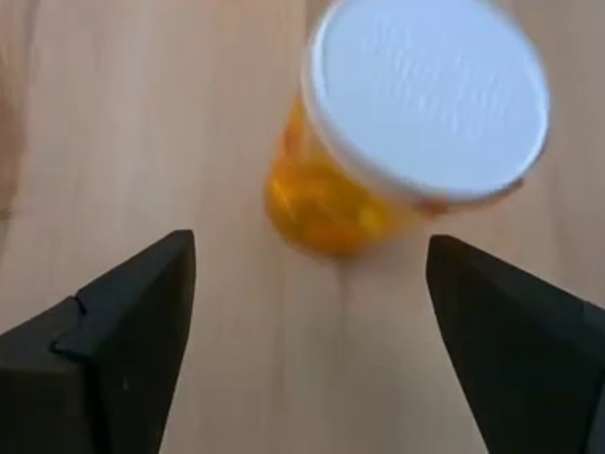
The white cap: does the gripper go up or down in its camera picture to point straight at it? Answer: up
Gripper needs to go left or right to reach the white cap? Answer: right
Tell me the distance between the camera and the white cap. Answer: 9.9 cm
